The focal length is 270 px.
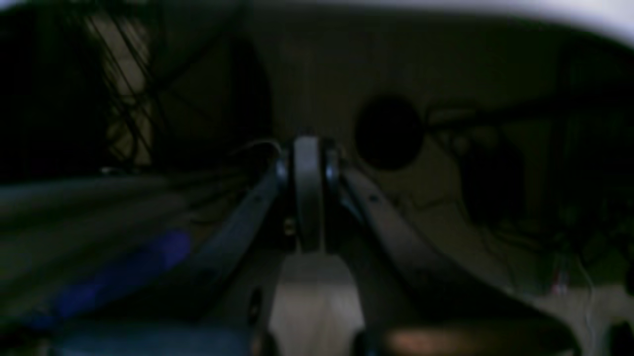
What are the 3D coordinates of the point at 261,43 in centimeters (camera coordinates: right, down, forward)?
(-16.1, -39.1, 78.6)

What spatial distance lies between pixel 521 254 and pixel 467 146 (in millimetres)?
424

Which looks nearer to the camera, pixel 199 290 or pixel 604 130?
pixel 199 290

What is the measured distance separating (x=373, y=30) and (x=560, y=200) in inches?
33.24

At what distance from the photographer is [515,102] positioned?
0.87 metres

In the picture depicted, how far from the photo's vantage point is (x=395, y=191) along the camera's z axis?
867 mm

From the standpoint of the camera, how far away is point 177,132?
2.587 ft

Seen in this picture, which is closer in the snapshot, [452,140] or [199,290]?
[199,290]

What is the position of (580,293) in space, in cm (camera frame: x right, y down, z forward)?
(92.7, 40.6, 94.1)

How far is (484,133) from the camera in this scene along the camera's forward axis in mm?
872

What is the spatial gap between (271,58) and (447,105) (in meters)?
0.56

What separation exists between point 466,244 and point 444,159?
0.30 metres

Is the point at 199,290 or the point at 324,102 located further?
the point at 324,102

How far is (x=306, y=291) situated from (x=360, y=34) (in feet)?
2.69

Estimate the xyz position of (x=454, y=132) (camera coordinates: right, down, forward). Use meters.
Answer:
(0.439, -0.147, 0.864)

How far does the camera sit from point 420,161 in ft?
2.84

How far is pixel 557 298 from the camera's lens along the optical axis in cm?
93.9

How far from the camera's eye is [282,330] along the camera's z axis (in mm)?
885

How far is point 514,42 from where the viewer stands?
2.793ft

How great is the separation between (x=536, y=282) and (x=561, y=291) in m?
0.10

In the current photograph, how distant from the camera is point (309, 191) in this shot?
0.299 feet
